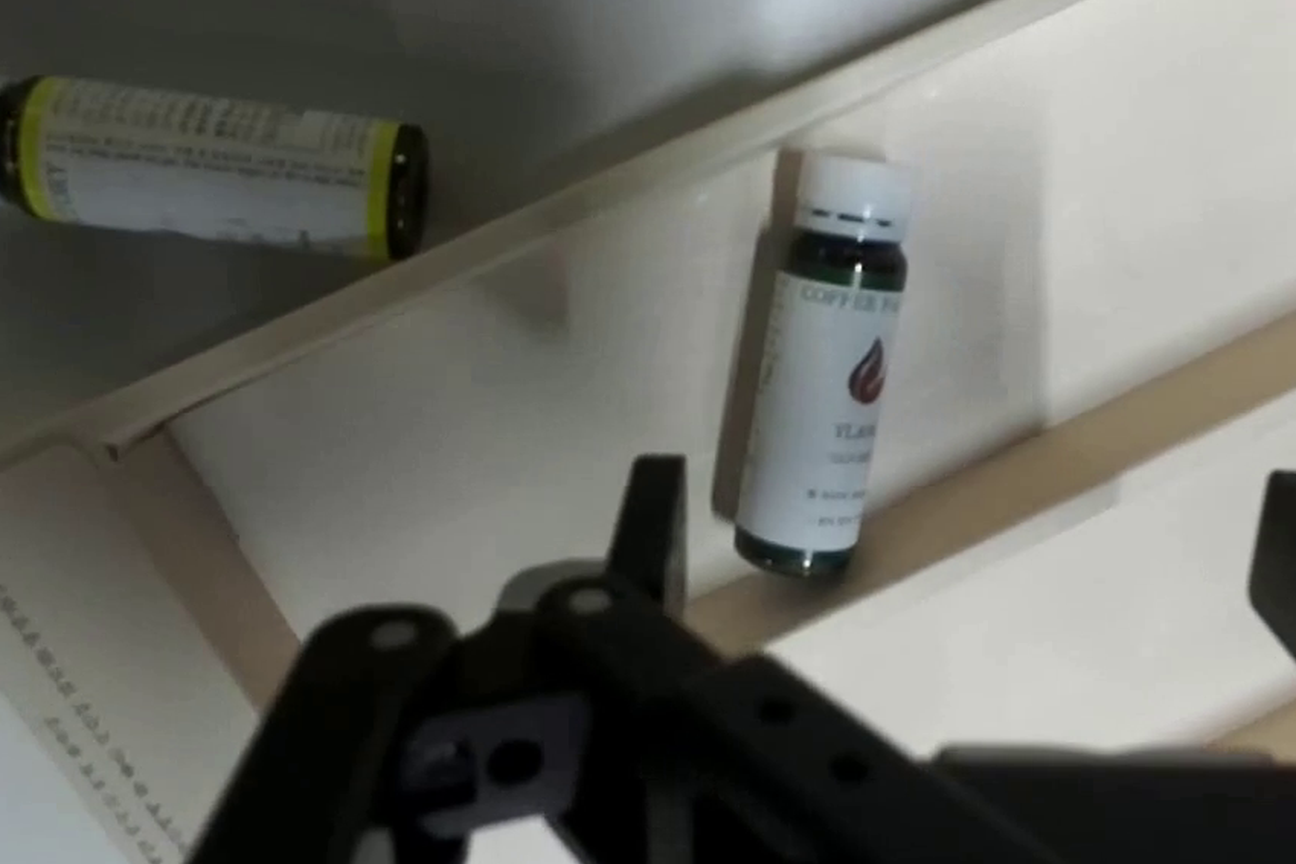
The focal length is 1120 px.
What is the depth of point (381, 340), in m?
0.21
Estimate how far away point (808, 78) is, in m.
0.21
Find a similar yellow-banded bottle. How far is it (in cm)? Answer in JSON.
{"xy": [206, 166], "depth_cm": 17.8}
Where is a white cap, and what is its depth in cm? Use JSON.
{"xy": [854, 197], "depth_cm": 20.4}
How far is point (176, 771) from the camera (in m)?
0.20
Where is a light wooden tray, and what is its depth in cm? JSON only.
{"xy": [1205, 108], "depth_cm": 21.8}
